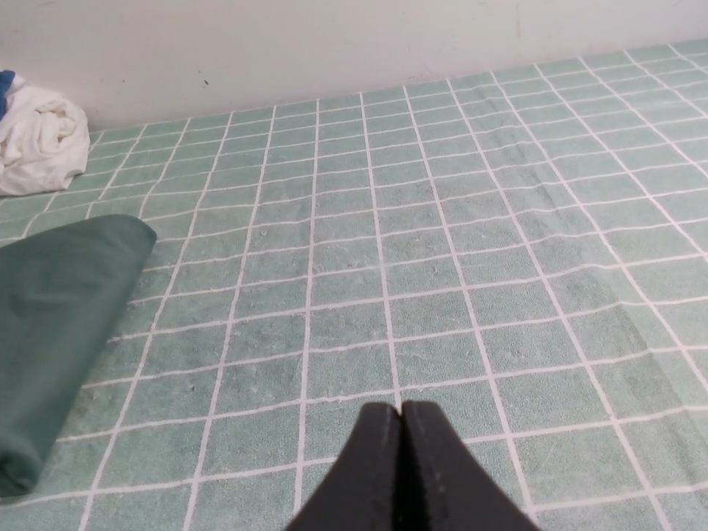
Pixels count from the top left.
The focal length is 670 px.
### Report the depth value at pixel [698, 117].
56.9 cm

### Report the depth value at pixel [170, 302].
44.3 cm

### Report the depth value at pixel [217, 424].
34.1 cm

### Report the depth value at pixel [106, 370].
39.2 cm

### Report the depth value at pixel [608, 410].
30.8 cm

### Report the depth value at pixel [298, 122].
69.9 cm

